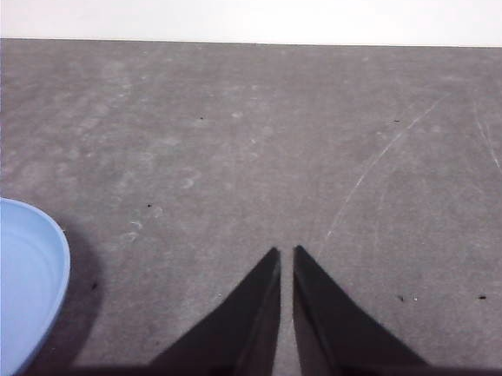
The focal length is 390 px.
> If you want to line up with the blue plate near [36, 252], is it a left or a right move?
Left, that's it.
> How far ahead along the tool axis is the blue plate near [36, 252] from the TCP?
Approximately 12.3 centimeters.
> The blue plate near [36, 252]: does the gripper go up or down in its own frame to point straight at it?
It's down.
